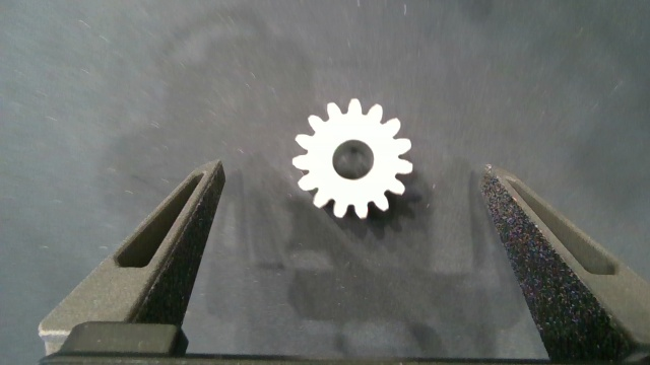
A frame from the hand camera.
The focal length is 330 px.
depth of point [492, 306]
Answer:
13.7 centimeters
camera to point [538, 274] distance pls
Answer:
9.0 centimeters
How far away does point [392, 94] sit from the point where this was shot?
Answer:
14.3 centimeters
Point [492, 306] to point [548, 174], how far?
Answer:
6.1 centimeters
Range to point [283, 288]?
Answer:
14.0 centimeters
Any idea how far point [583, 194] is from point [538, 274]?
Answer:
7.4 centimeters
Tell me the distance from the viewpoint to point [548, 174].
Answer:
14.0 centimeters
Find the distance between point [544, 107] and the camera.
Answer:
14.1 centimeters
